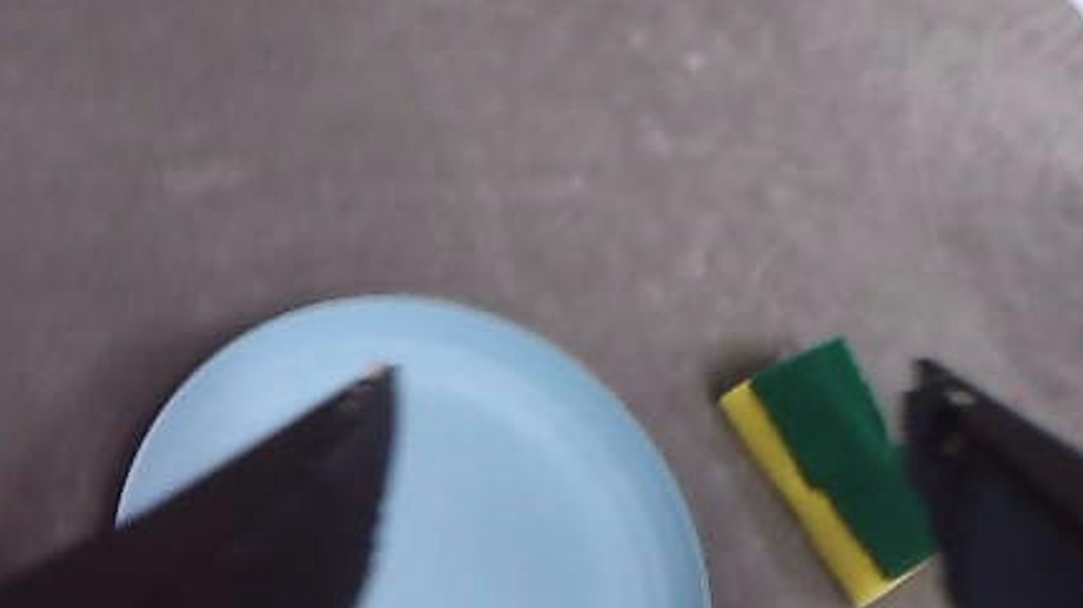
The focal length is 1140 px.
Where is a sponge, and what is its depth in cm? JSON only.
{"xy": [835, 468], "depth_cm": 48.8}
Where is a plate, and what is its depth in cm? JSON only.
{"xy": [491, 551], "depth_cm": 40.2}
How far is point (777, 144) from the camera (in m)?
0.68
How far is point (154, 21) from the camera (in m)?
0.49
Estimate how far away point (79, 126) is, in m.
0.44
